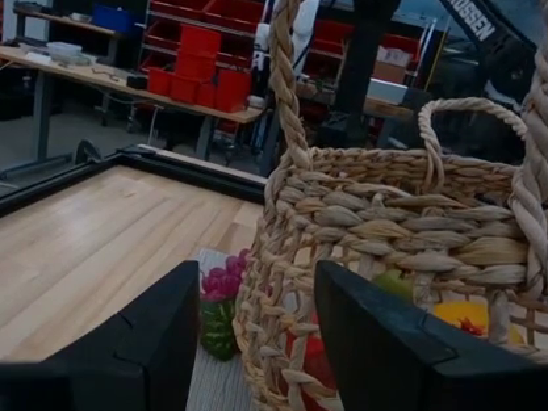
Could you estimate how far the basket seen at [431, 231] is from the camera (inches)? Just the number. 7.0
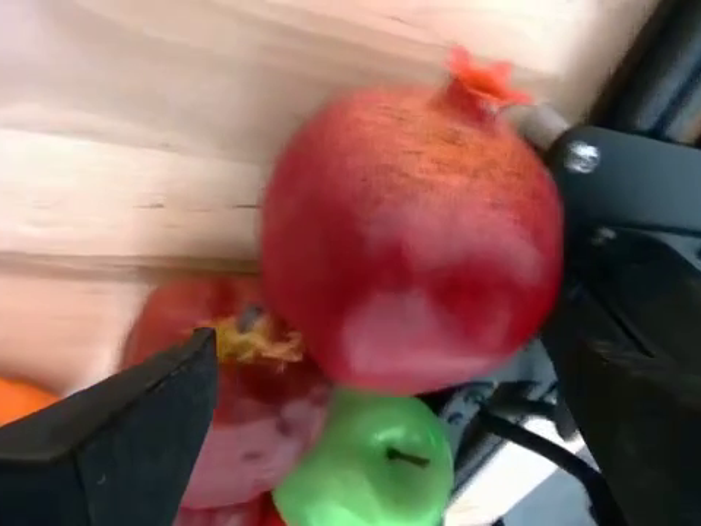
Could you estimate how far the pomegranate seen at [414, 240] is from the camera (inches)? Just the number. 3.9
